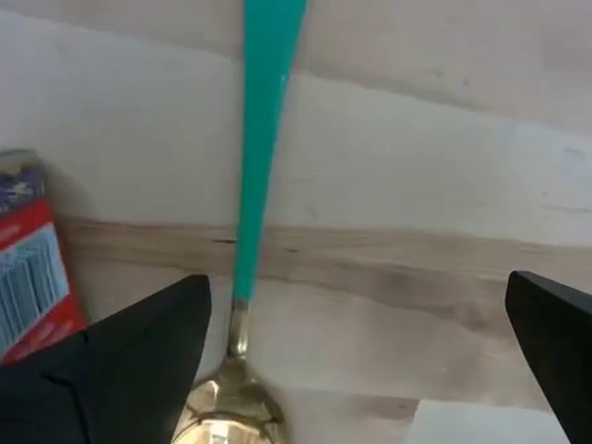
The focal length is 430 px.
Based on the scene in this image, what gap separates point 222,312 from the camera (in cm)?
12.0

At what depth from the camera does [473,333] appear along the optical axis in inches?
4.91

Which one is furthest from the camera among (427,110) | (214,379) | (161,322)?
(214,379)

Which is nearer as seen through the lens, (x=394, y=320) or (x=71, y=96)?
(x=71, y=96)

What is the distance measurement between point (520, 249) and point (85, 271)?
119 millimetres

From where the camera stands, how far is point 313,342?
0.408ft

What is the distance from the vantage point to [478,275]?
11.9cm

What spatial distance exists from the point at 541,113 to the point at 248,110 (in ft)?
0.24

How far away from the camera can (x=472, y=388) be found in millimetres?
131

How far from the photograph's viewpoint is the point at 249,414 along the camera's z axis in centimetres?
12.7

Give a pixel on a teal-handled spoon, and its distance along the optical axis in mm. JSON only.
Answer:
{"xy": [254, 187], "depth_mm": 109}

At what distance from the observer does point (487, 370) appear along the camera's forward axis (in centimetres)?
12.9

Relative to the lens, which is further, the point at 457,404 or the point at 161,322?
the point at 457,404

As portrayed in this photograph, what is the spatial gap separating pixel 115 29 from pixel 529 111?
101 mm

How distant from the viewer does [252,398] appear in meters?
0.13

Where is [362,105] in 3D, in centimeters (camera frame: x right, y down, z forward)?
(1.6, -2.8, 10.3)

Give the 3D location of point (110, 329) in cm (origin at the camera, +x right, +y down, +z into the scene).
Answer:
(-3.2, 1.9, 7.7)
